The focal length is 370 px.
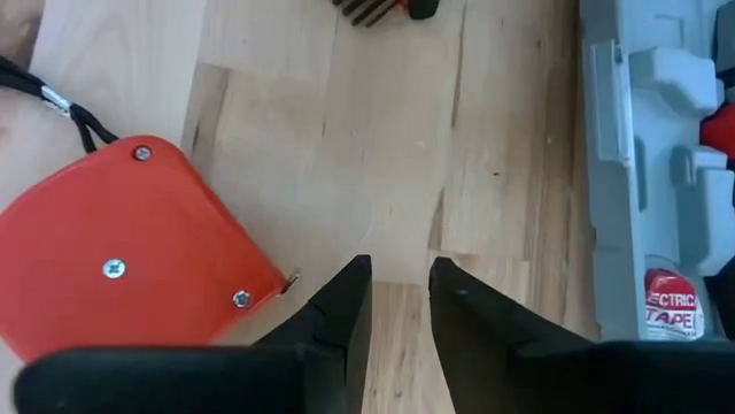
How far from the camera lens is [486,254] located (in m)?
0.142

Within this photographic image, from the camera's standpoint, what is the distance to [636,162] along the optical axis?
15.4cm

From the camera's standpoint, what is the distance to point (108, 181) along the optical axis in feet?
0.304

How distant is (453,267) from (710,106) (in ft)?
0.490

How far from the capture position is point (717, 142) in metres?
0.159

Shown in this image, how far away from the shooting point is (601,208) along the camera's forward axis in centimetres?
14.0

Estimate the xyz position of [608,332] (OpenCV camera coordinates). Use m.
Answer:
(0.091, 0.047, 0.142)

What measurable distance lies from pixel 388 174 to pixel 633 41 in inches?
4.98

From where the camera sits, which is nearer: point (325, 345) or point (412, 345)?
point (325, 345)

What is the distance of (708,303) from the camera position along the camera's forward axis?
0.501ft

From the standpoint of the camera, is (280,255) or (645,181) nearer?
(280,255)

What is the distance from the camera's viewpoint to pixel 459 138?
144 millimetres

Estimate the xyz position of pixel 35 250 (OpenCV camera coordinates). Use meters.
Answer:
(-0.080, 0.009, 0.087)

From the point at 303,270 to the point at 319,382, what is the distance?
0.087 metres

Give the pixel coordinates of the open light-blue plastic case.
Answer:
(643, 173)

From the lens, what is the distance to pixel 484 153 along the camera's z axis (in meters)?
0.146

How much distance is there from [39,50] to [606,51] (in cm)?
17.9

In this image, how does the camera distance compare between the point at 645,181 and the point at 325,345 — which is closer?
the point at 325,345
